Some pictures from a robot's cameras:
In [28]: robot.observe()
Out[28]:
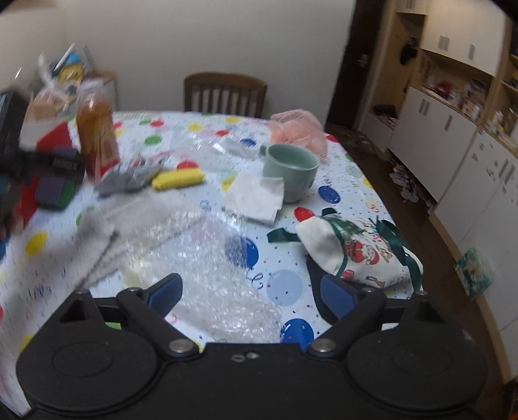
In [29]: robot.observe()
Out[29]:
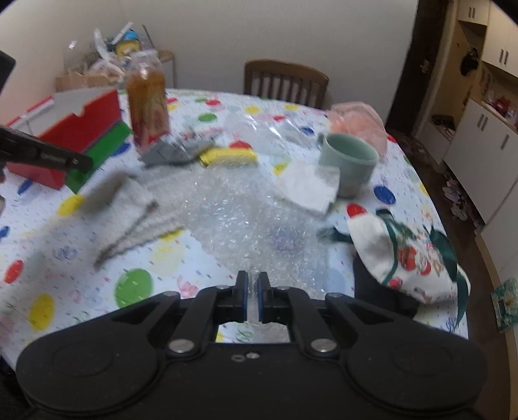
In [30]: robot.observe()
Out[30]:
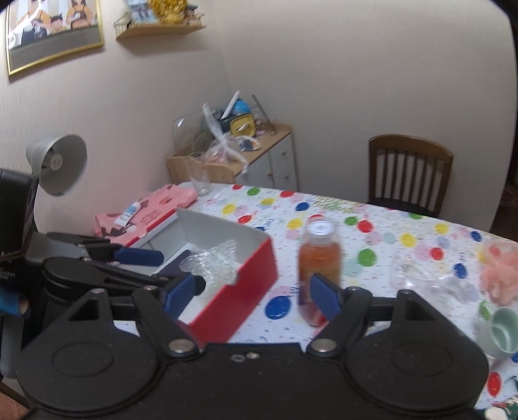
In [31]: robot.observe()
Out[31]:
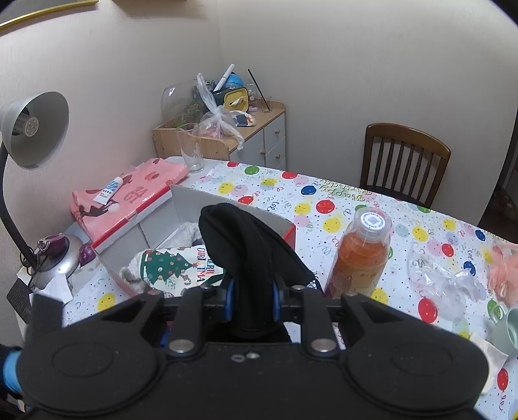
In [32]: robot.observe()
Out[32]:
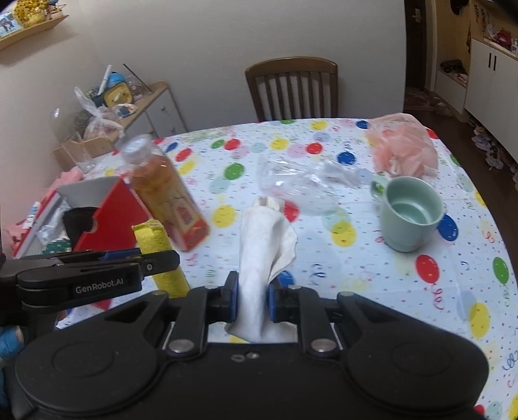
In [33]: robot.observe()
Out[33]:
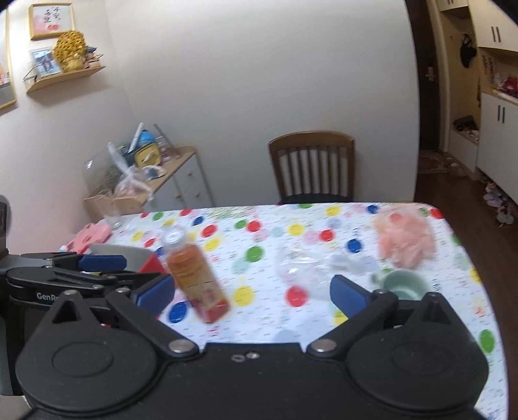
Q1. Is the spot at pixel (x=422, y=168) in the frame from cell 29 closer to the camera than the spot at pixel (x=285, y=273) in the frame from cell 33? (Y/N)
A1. N

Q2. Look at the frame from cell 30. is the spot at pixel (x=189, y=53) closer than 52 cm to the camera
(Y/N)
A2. N

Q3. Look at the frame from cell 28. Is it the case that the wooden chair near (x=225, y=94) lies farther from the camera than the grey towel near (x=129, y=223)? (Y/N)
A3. Y

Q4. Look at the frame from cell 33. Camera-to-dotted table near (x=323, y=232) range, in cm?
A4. About 54.3 cm

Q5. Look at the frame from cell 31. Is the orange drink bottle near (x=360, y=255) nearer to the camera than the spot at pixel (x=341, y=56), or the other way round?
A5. The orange drink bottle near (x=360, y=255)

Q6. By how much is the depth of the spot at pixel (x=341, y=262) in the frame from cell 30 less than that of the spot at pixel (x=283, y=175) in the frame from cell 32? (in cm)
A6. 13.7 cm

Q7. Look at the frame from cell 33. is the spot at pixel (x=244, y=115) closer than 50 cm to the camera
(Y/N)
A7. N

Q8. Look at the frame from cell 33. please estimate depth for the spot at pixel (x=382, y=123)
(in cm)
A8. About 103.9 cm

